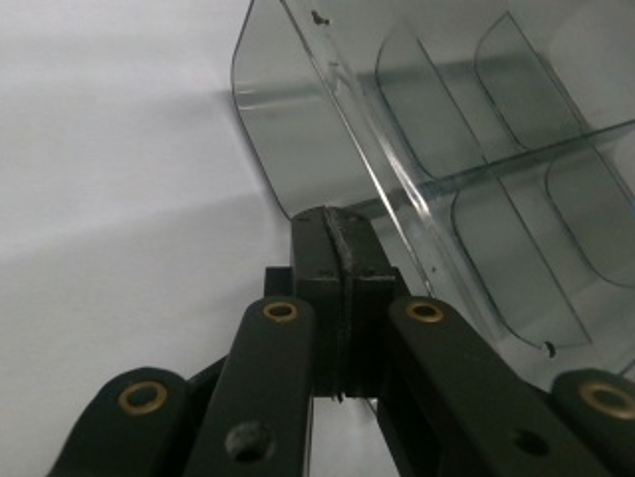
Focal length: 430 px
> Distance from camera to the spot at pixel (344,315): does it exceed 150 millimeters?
No.
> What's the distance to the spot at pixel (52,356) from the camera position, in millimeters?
138 millimeters.
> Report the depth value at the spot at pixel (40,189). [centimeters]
15.5 centimeters.
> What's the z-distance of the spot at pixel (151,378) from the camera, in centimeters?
5.9 centimeters.
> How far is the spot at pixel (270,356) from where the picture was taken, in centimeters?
6.2 centimeters.
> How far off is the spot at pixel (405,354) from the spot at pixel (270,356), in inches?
0.8 inches.
